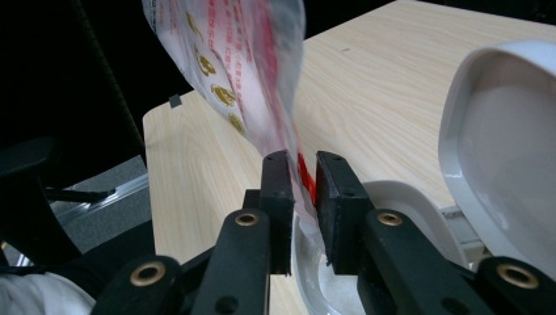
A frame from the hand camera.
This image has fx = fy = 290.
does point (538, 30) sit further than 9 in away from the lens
Yes.

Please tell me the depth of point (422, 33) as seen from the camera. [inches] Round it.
19 in.

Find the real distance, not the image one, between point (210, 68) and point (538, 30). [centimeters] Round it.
48 cm.

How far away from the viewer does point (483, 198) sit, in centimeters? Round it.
12 cm.

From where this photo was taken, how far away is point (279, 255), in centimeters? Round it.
8 cm.

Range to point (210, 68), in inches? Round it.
6 in.

